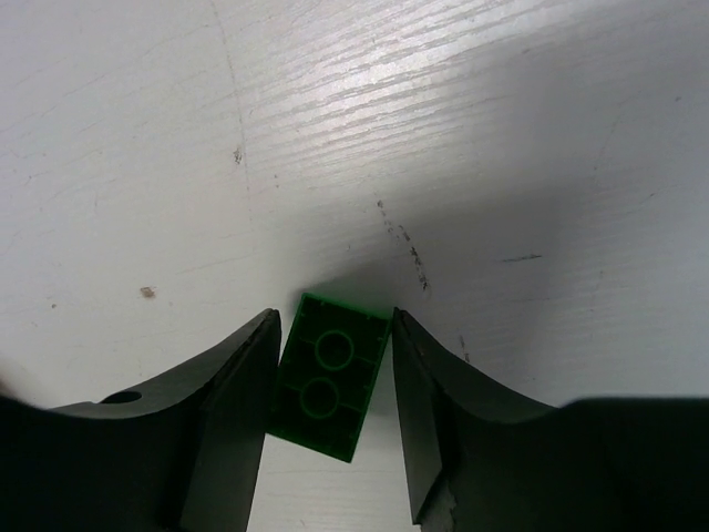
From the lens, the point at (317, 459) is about 18.6 cm away.
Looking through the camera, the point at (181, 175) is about 15.2 cm away.
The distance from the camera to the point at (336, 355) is 13.9 cm.
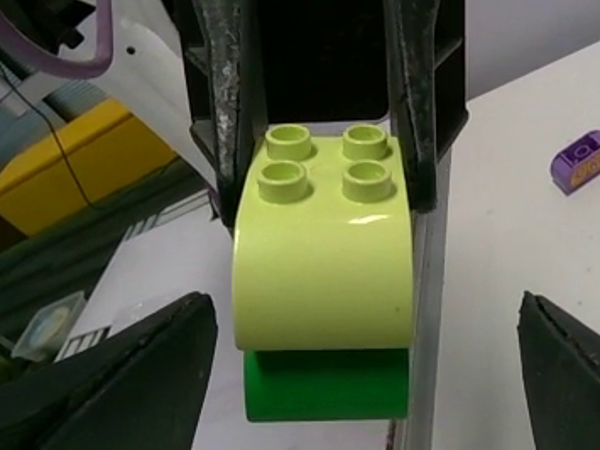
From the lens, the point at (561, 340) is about 10.9 cm away.
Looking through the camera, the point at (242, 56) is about 14.8 cm away.
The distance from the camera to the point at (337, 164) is 13.5 cm.
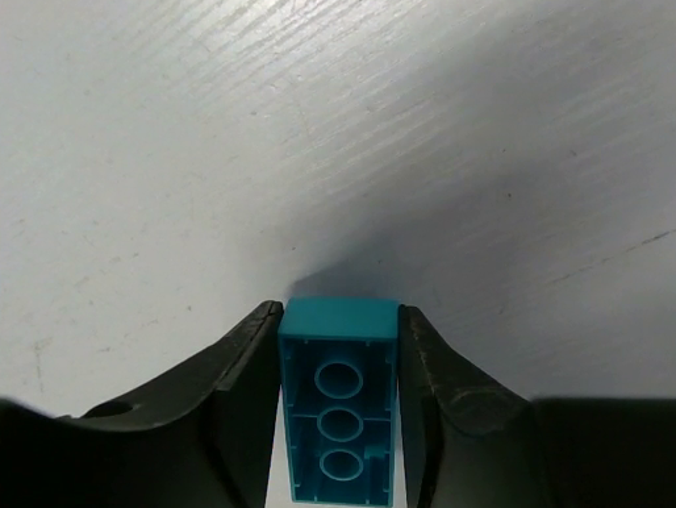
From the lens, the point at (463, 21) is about 12.3 cm away.
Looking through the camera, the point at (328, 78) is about 13.3 cm away.
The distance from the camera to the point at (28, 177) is 16.0 cm.
